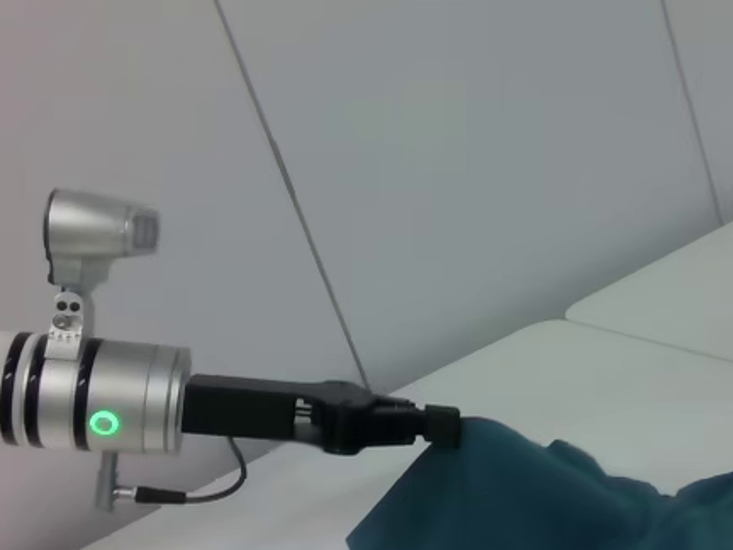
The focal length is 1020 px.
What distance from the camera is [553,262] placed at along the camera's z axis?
0.95 metres

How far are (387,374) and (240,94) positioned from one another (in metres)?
0.28

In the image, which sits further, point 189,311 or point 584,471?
point 189,311

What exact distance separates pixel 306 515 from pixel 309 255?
9.59 inches

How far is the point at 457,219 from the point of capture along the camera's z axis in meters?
0.91

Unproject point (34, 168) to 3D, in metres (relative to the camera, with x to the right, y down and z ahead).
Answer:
(-0.246, -0.079, 0.793)

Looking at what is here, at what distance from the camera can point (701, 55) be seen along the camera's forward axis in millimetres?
960

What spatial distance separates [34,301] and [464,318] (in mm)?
363

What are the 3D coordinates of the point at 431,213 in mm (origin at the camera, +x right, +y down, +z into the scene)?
(58, -55, 905)

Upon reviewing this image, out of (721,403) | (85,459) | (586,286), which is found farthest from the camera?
(586,286)

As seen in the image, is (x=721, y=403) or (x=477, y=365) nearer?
(x=721, y=403)

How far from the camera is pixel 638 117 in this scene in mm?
952

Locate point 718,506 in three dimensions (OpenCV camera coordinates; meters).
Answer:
(0.173, 0.114, 0.497)

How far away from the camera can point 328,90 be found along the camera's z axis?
2.808 feet

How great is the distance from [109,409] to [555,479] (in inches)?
8.66

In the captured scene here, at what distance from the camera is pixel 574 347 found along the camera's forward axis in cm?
81.8

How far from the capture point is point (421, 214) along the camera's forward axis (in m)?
0.90

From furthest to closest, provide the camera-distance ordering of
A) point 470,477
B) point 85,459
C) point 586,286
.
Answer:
point 586,286, point 85,459, point 470,477

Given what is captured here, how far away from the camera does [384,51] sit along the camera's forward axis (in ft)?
2.84

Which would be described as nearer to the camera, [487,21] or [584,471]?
[584,471]

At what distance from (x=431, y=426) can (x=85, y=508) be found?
42.8 cm

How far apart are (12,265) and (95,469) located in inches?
6.87

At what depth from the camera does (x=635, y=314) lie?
83.6 cm
